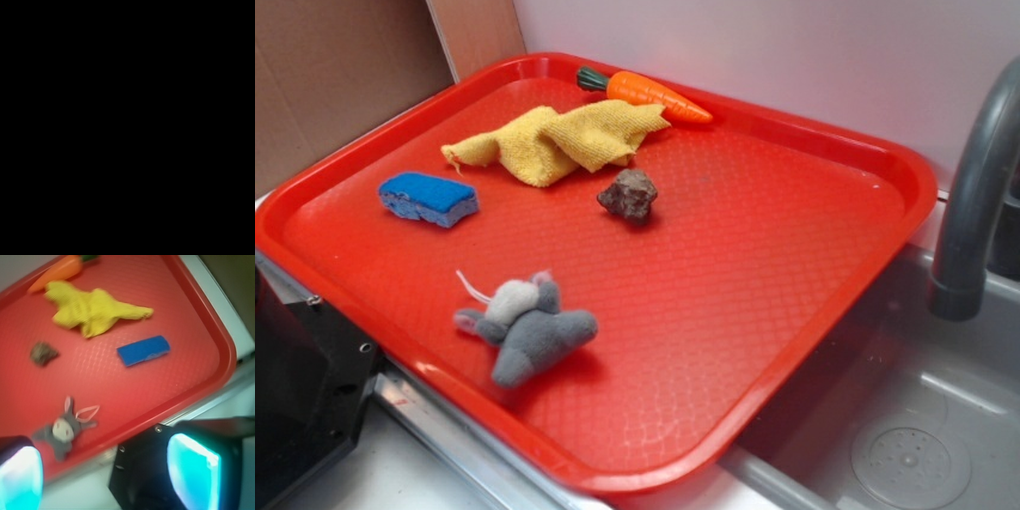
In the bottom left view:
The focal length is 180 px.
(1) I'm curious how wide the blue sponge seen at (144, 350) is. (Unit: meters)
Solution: Around 0.029 m
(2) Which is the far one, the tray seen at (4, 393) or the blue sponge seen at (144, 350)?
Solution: The tray
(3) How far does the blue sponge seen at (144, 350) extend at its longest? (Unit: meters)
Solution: Around 0.071 m
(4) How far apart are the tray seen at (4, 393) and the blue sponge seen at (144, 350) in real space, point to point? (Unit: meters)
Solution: Around 0.238 m
